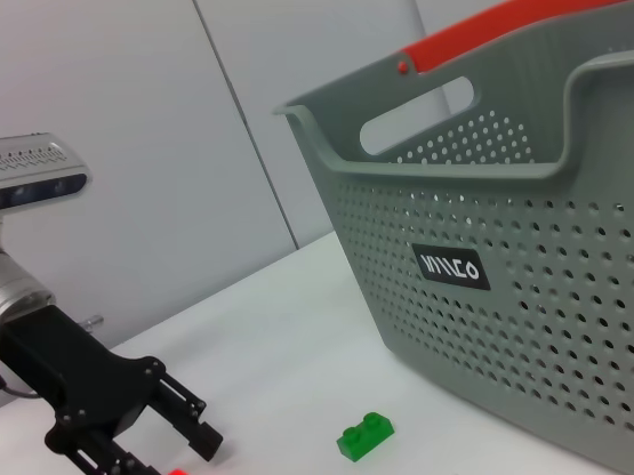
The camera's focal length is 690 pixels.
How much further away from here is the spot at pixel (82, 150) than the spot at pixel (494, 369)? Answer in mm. Approximately 367 millimeters.
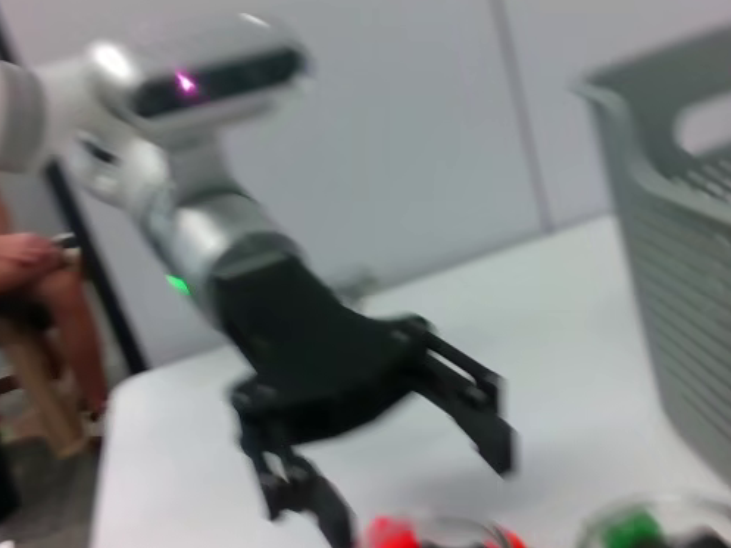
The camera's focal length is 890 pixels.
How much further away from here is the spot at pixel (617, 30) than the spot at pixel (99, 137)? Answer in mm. Approximately 278 millimeters.
